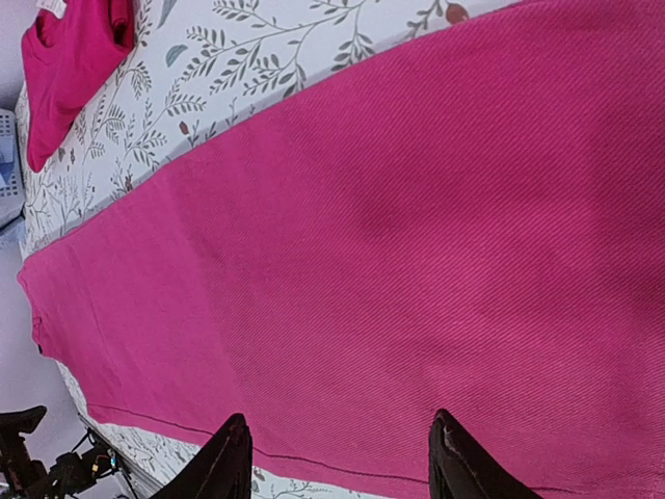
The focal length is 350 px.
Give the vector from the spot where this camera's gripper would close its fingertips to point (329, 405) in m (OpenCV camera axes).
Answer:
(-0.004, 0.028, 0.074)

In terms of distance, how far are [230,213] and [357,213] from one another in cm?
6.9

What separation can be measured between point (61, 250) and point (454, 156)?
0.431 meters

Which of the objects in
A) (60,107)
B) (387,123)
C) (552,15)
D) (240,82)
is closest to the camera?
(552,15)

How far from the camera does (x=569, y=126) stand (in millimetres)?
87

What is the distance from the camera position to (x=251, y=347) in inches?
7.33

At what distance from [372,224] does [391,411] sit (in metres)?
0.085

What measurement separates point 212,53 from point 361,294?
0.469 feet

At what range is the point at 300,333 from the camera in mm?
163

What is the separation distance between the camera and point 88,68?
196 millimetres

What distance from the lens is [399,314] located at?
135 millimetres

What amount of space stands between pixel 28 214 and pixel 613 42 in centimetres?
77.4

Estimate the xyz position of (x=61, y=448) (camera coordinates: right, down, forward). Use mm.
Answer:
(-742, 546, 656)

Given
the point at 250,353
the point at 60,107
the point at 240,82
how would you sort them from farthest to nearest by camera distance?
1. the point at 60,107
2. the point at 250,353
3. the point at 240,82

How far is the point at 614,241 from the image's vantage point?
8.8cm

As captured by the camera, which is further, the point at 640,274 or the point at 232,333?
the point at 232,333

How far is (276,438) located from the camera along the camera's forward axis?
19.9cm

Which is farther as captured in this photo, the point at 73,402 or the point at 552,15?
the point at 73,402

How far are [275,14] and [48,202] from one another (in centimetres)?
44.7

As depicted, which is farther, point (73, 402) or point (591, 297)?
point (73, 402)

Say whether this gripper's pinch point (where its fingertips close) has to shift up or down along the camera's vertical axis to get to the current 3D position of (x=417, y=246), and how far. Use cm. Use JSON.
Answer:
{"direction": "up", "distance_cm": 5.3}

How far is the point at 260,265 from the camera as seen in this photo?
16.7 centimetres

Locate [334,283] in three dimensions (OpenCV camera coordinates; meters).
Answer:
(0.000, 0.015, 0.147)

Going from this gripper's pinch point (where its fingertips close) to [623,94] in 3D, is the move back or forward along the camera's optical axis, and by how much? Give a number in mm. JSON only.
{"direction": "back", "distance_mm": 18}

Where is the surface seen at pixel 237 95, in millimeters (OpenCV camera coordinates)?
(-47, -74, 157)

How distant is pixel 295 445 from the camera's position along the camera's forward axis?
7.50 inches

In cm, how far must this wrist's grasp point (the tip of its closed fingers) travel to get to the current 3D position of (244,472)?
3.0
